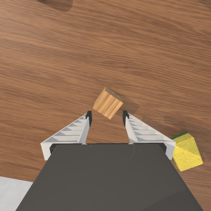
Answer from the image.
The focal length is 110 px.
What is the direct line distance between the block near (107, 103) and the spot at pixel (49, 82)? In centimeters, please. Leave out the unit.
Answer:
13.9
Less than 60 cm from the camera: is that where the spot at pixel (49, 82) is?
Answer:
yes
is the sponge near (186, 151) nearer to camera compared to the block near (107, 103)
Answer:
no
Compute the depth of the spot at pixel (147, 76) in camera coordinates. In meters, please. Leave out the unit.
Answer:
0.230
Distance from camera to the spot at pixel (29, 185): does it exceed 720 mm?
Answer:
no
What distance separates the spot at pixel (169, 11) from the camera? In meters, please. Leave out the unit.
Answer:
0.192
